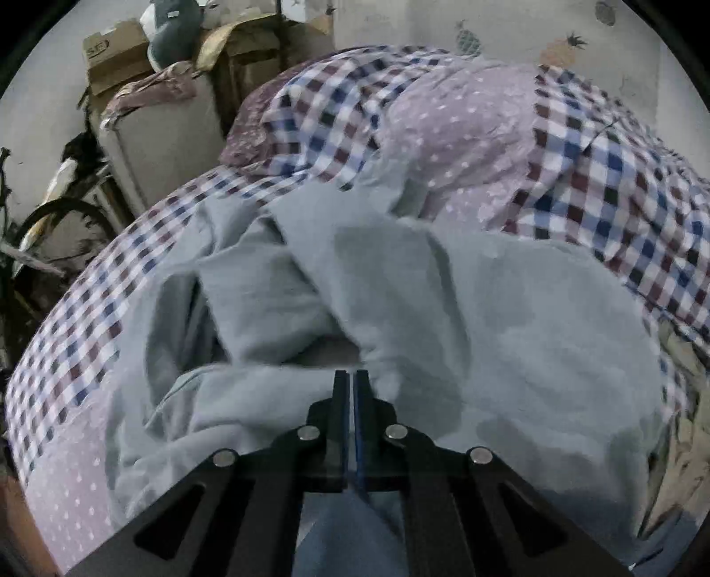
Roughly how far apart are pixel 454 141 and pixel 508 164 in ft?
0.26

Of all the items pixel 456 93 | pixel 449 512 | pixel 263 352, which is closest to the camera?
pixel 449 512

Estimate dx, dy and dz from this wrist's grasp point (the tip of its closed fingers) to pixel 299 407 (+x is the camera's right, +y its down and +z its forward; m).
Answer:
(-0.031, 0.022, 0.023)

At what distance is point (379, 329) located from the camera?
0.648ft

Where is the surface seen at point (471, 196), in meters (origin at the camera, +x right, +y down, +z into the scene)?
(0.165, -0.152, 0.323)

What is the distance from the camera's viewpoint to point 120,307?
0.940 feet

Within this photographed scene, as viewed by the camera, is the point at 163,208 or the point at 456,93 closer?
the point at 456,93

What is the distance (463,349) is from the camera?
0.716 feet

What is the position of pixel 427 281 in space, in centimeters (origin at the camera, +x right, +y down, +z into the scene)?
(6.5, -2.3, 22.2)

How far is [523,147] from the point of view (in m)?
0.25

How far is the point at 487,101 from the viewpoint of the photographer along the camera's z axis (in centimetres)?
25.4

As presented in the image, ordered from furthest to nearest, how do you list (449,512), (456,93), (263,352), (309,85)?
(309,85) → (456,93) → (263,352) → (449,512)

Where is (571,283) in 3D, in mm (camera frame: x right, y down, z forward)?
(199, -23, 187)

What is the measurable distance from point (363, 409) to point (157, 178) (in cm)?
103.9

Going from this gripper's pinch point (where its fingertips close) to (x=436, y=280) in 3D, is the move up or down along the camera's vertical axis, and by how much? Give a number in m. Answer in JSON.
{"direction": "up", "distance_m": 0.060}

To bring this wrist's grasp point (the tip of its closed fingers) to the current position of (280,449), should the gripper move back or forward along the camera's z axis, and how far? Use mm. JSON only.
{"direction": "back", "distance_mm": 60}

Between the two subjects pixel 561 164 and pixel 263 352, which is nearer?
pixel 263 352

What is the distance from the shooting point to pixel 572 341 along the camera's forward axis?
170 mm

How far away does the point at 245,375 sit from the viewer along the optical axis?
160 millimetres

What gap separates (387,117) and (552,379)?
40.8cm

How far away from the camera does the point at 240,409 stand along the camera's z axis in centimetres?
14.4

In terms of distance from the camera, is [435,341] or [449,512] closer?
[449,512]

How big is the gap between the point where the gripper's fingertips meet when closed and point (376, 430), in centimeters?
4.8

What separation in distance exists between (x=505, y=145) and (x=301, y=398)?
36.5cm

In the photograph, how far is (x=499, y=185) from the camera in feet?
0.98

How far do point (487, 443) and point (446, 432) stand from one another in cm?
3.5

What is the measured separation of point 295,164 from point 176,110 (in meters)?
0.64
